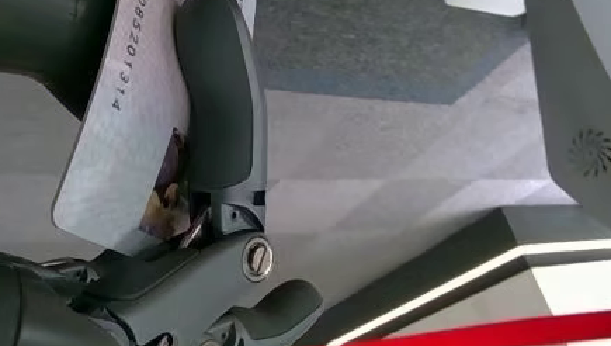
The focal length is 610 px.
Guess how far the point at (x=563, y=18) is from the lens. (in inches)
52.3 inches.
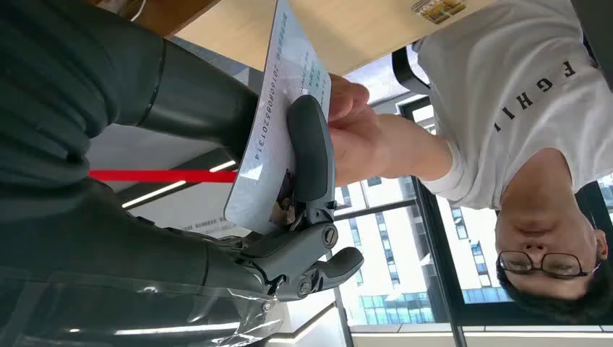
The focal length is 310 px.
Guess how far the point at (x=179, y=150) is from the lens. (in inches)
134.2 inches.
